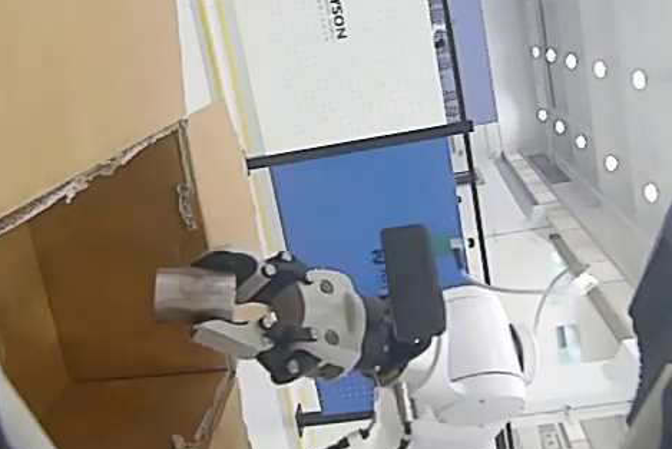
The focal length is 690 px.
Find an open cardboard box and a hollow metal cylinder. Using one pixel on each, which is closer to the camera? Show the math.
Open cardboard box: at (56, 76), depth ≈ 30.0 cm
Hollow metal cylinder: at (181, 296), depth ≈ 44.4 cm
Depths: 30.0 < 44.4
Closer: open cardboard box
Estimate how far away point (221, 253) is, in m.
0.475
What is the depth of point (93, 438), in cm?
51.2
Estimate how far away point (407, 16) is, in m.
2.646
